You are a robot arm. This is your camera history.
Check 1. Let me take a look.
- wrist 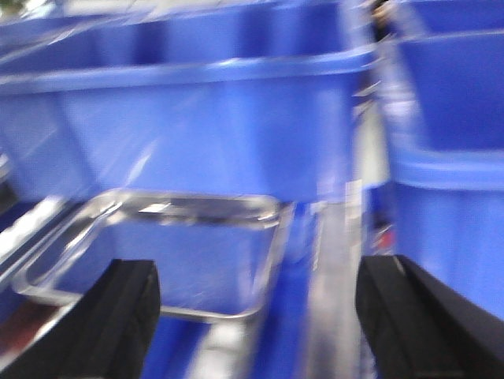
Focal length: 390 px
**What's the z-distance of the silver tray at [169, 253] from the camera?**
I'd say 43.4 centimeters.

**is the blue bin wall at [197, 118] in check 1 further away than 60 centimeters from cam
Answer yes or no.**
No.

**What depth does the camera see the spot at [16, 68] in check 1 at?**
I'd say 50.6 centimeters.

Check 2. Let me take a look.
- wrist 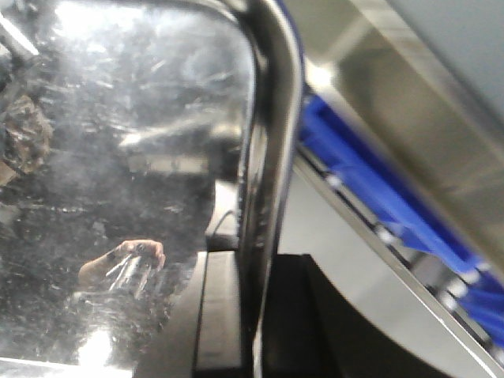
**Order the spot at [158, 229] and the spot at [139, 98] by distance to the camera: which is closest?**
The spot at [139, 98], I think.

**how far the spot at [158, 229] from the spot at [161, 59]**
Roughly 6.3 centimeters.

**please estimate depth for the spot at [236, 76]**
About 12.3 centimeters from the camera.

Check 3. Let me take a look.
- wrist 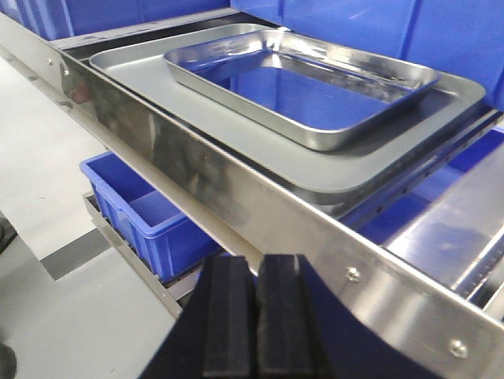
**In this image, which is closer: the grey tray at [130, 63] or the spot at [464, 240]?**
I'd say the spot at [464, 240].

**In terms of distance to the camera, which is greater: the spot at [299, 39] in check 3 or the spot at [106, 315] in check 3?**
the spot at [106, 315] in check 3

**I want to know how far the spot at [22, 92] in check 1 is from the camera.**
Depth: 43.4 centimeters.

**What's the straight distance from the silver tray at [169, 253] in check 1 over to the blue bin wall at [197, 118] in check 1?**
Just about 15.2 centimeters.

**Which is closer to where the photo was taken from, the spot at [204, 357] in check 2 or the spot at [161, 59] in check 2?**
The nearer one is the spot at [204, 357] in check 2.

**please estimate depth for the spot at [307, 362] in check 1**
It's roughly 29.5 centimeters from the lens.

